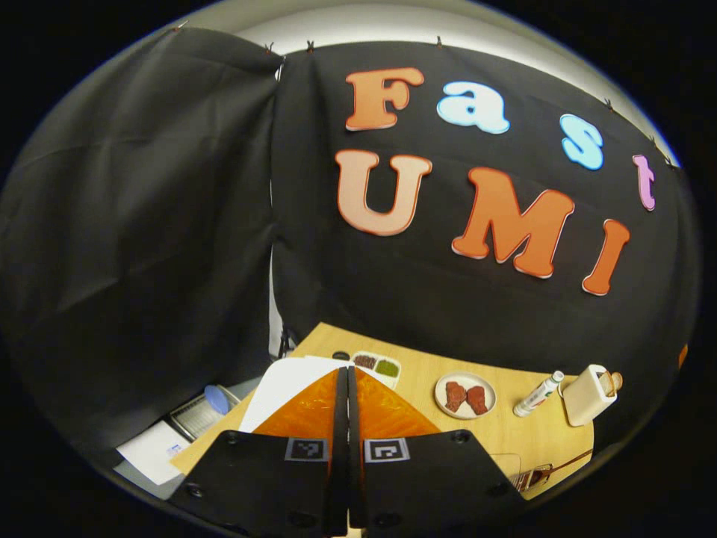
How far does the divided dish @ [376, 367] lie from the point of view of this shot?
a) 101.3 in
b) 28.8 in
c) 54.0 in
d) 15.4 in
b)
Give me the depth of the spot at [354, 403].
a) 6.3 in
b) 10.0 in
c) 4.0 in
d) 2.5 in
c)
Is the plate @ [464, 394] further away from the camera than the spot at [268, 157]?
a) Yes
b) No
b)
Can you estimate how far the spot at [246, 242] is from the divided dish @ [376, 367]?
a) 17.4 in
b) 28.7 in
b)
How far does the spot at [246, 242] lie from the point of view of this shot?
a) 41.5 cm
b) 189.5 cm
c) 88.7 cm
c)
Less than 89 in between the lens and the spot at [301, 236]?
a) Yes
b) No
a)
